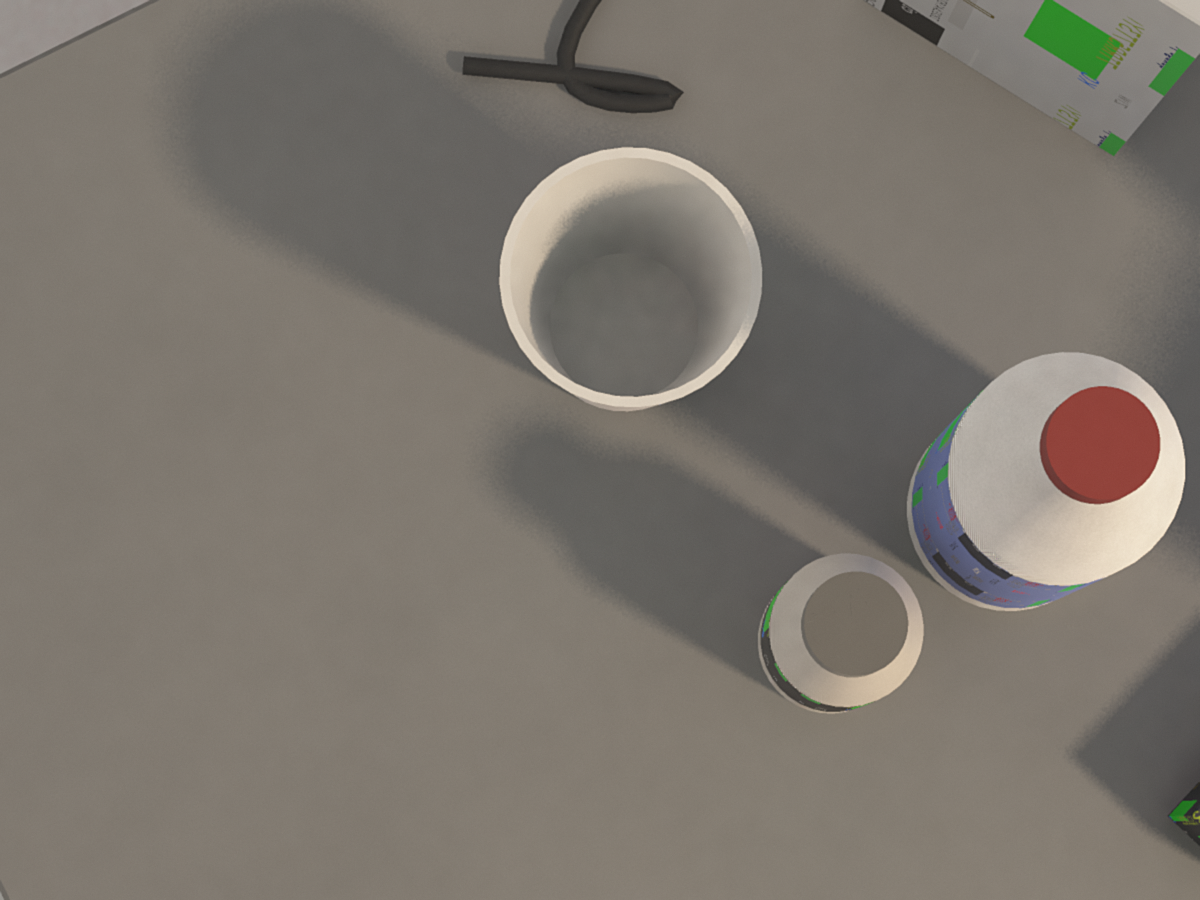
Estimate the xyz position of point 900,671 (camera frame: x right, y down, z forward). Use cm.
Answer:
(8.8, 6.5, 101.4)

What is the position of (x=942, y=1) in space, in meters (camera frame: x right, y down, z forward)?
(0.105, -0.138, 1.059)

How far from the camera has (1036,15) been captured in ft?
3.330

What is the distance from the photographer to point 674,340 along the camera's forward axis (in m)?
1.093

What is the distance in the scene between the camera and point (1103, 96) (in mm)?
1051

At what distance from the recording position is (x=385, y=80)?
1.105 meters

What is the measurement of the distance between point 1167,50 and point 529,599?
0.879 ft

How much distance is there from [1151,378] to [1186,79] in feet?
0.321

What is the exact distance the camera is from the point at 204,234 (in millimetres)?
1099

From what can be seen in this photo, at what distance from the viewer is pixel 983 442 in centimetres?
94.9

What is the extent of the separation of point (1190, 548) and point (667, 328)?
0.180m

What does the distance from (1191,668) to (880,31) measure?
8.90 inches

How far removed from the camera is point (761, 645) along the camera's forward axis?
106.8cm

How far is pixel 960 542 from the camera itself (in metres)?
0.996

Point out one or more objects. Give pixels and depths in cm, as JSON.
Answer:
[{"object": "cup", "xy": [630, 278], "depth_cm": 109.5}]
